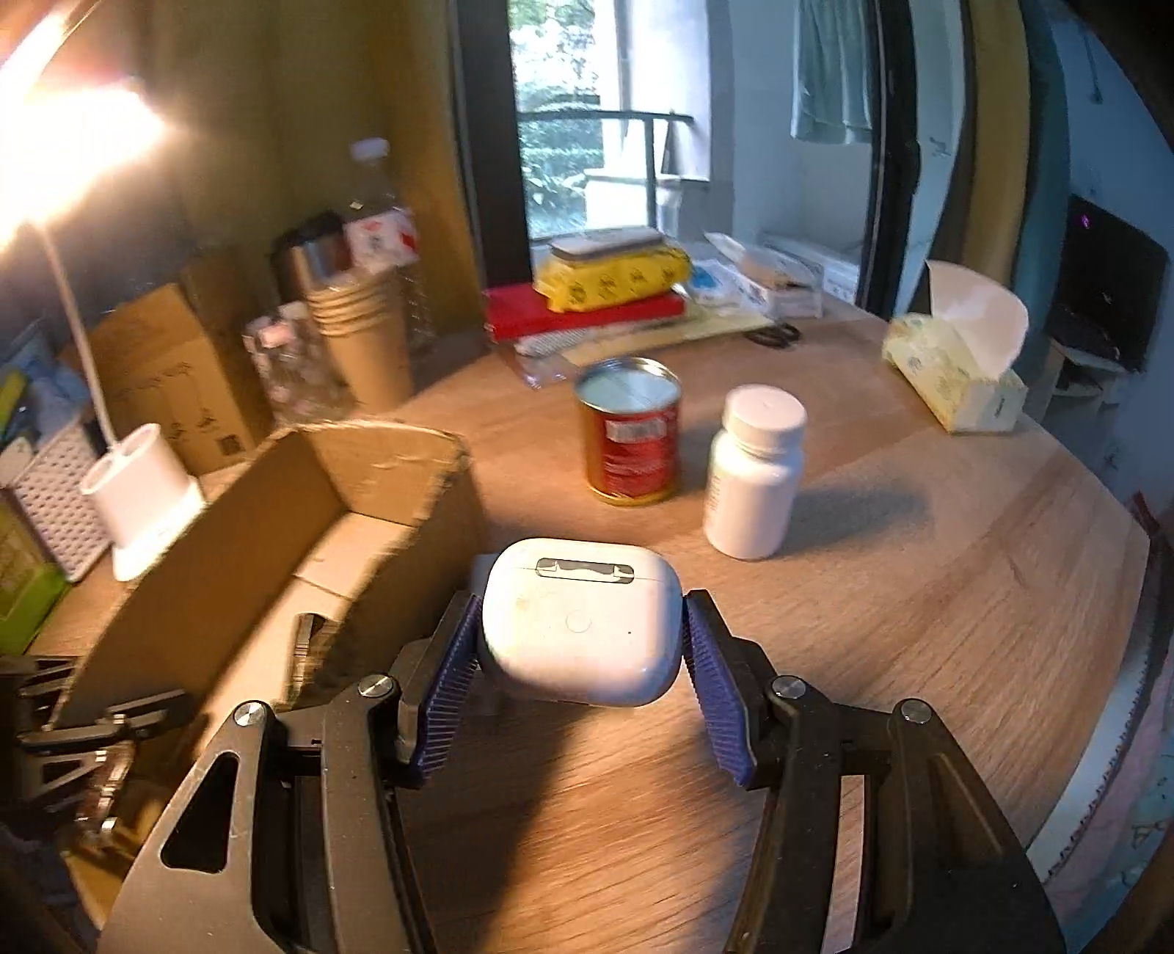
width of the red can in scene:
4.9 centimeters.
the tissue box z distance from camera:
25.1 centimeters.
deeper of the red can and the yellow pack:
The yellow pack.
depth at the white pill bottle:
17.8 centimeters.
